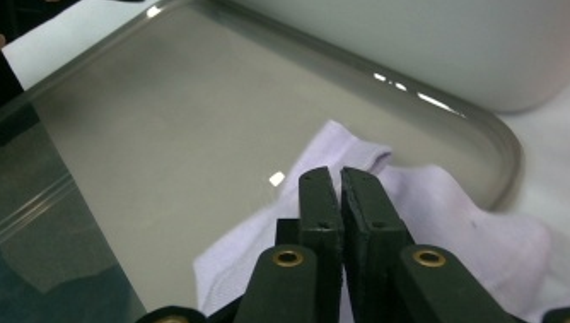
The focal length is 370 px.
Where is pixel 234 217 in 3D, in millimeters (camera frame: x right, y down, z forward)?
(-24, 27, 179)

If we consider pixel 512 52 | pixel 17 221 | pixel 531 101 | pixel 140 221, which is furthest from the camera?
pixel 17 221

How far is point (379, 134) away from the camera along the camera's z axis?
185 mm

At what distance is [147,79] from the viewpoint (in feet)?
0.890

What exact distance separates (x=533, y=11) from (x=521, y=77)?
0.107 ft

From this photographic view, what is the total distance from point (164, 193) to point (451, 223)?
14.6 centimetres

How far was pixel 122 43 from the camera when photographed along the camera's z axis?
314 mm

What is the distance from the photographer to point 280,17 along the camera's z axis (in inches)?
10.11

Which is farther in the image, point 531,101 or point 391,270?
point 531,101

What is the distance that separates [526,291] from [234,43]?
0.762ft

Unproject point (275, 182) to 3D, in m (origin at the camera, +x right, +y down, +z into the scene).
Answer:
(-0.004, 0.010, 0.185)

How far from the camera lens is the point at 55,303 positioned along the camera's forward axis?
176mm

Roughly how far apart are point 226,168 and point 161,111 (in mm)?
75

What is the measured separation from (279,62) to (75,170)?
142 mm

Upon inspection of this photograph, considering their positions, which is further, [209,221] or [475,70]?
[209,221]

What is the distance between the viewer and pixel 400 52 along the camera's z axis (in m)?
0.188

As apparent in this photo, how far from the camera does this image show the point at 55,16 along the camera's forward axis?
38.7cm

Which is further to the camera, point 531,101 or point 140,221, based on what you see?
point 140,221

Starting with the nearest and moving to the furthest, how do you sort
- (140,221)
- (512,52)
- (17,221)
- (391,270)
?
(391,270) < (512,52) < (140,221) < (17,221)

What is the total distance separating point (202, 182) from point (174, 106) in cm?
7.0

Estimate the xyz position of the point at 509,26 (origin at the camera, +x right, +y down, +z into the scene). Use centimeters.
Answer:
(8.3, -5.0, 13.4)

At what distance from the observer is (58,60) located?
0.324m

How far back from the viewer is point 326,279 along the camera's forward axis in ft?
0.239
